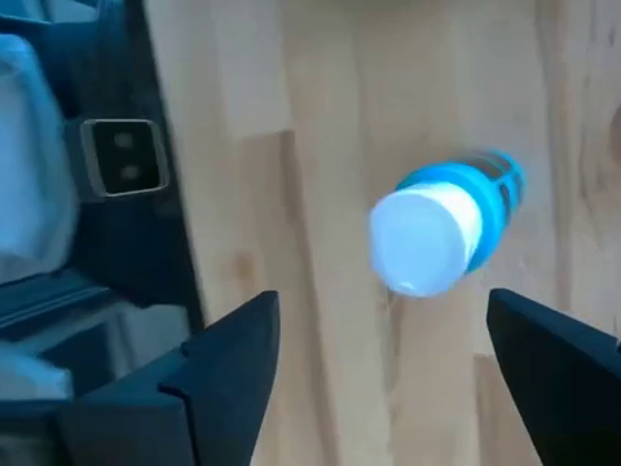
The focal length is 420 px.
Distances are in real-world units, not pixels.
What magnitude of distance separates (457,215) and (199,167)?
8.21 inches

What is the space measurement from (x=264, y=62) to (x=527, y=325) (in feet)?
0.638

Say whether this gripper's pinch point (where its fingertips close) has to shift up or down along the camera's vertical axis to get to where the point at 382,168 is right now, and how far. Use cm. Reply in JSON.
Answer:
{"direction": "up", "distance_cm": 5.0}

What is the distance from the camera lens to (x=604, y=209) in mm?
155

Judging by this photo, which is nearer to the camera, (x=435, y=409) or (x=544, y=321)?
(x=544, y=321)

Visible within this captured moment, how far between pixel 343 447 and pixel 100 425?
9.81 inches

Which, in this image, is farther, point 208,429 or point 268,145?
point 268,145

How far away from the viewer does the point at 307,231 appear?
0.237m

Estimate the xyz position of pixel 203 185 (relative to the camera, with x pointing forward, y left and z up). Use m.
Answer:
(0.272, 0.066, 0.030)

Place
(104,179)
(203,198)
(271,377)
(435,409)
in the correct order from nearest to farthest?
(271,377) < (435,409) < (104,179) < (203,198)

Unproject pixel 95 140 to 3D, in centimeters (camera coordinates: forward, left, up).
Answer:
(24.1, 11.7, 5.1)

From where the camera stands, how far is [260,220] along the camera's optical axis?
0.833 feet

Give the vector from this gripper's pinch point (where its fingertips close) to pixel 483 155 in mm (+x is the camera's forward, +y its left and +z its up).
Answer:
(69, -54, 52)

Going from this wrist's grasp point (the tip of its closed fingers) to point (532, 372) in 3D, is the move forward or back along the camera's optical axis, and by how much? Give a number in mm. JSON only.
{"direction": "back", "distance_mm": 27}

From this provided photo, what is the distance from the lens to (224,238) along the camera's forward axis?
0.273 meters

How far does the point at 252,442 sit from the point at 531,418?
0.189 feet

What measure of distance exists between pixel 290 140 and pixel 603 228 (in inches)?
6.11

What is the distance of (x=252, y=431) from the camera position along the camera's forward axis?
0.282 feet

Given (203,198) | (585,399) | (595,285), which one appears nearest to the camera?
(585,399)

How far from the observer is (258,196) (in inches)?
9.85

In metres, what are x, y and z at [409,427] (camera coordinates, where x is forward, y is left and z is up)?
(0.229, -0.056, -0.109)

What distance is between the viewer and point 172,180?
27.8 cm

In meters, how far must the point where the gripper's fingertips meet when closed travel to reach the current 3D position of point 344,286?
0.124

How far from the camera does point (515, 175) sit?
0.522ft

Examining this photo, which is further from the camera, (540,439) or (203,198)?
(203,198)

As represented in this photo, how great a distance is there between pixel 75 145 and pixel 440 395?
24.0cm

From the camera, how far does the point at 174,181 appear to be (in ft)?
0.914
